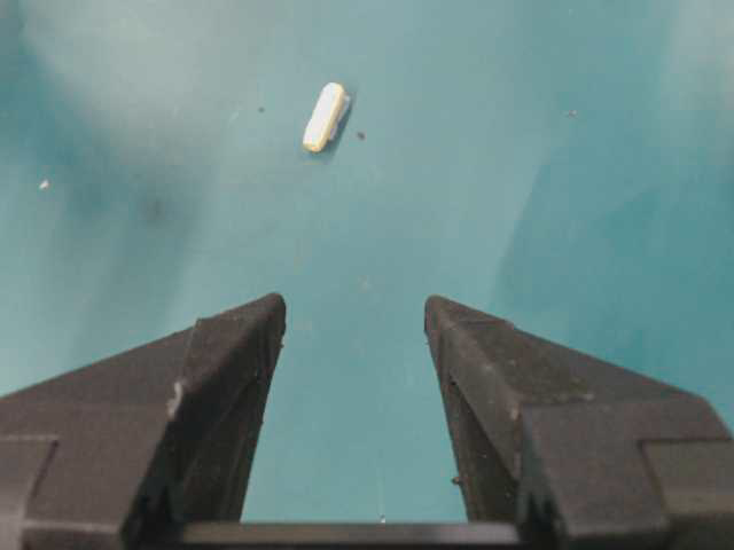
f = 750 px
I need the actual distance from the spot at (490,142) to the spot at (364,196), not the on-screen one.
4.8 centimetres
I need the actual distance from the spot at (260,518) to the spot at (512,462), not the on-screen one.
16.1 centimetres
I need the actual distance from the spot at (51,30) to the spot at (314,143), not the on-screen one.
11.1 centimetres
Let me know the depth of the spot at (490,142).
25.9 centimetres
Which is farther from the spot the photo was taken from, the spot at (16,172) or the spot at (512,462)?
The spot at (16,172)
